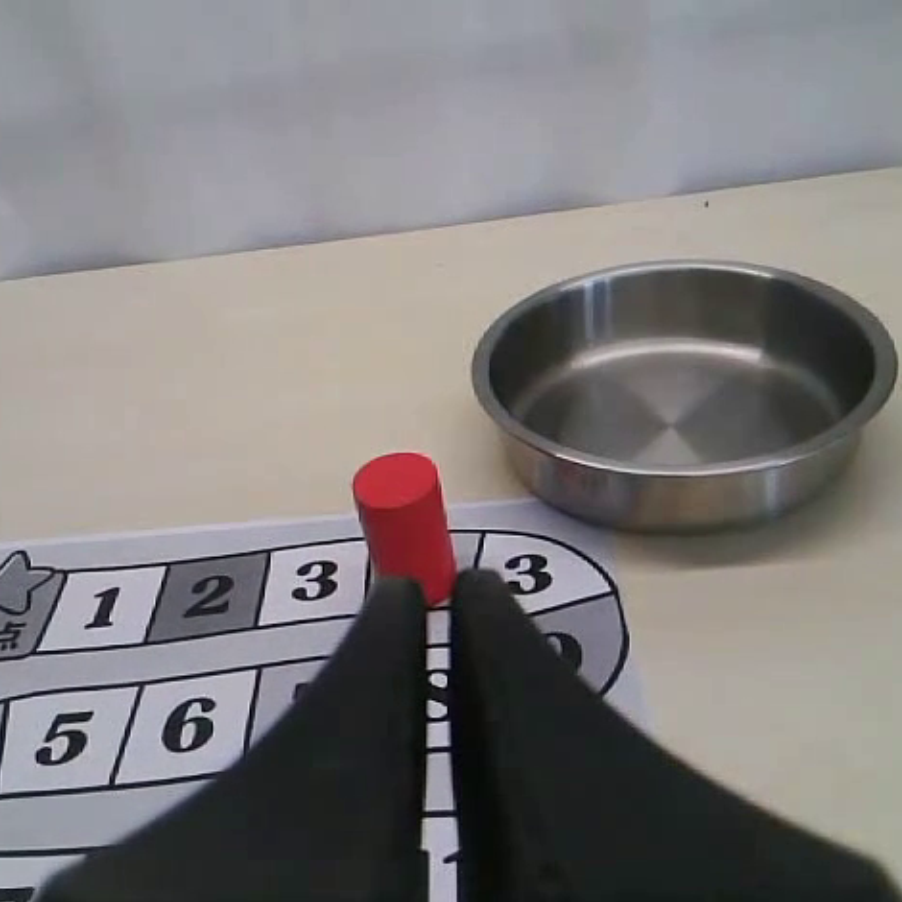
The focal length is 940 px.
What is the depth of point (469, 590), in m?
0.109
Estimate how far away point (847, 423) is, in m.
0.360
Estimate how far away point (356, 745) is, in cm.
7.6
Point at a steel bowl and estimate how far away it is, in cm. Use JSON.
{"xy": [659, 394], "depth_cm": 47.1}
